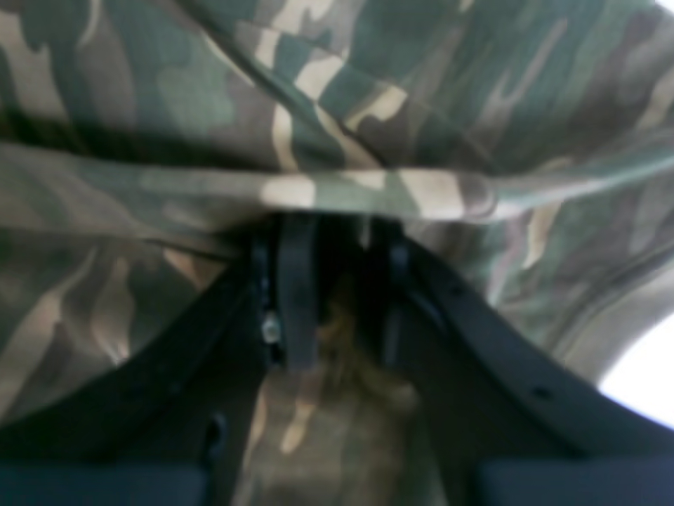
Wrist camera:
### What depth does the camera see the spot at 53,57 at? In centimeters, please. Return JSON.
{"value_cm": 10.1}

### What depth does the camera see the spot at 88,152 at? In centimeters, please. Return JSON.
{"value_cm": 11.0}

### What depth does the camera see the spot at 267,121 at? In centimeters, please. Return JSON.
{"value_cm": 10.6}

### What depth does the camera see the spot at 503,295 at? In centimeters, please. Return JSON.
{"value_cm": 12.4}

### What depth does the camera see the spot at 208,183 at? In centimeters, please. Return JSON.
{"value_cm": 9.8}

